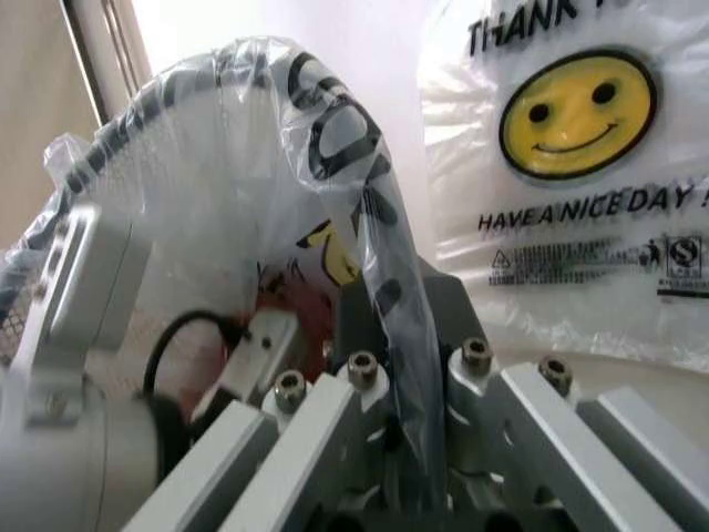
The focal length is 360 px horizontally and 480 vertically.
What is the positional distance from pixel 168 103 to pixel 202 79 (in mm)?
18

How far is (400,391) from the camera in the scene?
0.092m

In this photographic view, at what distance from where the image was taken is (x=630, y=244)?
0.336 meters

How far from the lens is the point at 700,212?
0.989 feet

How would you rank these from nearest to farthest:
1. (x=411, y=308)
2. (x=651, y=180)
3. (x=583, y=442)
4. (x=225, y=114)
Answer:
(x=583, y=442)
(x=411, y=308)
(x=225, y=114)
(x=651, y=180)

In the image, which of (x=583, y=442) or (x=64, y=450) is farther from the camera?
(x=64, y=450)

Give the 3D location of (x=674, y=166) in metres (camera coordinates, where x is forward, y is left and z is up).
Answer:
(0.307, -0.279, 0.065)

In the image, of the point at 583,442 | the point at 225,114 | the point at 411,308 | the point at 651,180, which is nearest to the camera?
the point at 583,442

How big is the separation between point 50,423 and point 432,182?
15.42 inches

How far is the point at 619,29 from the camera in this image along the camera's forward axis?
312 millimetres

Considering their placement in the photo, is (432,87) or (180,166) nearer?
(180,166)

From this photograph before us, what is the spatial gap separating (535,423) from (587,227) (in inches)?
13.84

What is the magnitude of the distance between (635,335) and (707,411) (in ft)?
0.285

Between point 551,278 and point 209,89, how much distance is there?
37.1cm

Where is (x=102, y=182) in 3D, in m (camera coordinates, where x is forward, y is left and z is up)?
(0.156, 0.110, 0.028)

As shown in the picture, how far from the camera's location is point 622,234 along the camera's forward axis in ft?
1.112

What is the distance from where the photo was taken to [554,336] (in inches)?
15.55

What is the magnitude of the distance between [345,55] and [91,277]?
1.446 feet

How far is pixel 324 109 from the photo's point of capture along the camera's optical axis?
4.27 inches

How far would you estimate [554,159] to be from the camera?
35.7 centimetres

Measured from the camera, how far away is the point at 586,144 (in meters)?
0.342

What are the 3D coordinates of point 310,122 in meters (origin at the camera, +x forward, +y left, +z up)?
(0.111, 0.013, 0.033)

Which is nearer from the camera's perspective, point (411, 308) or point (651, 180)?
point (411, 308)
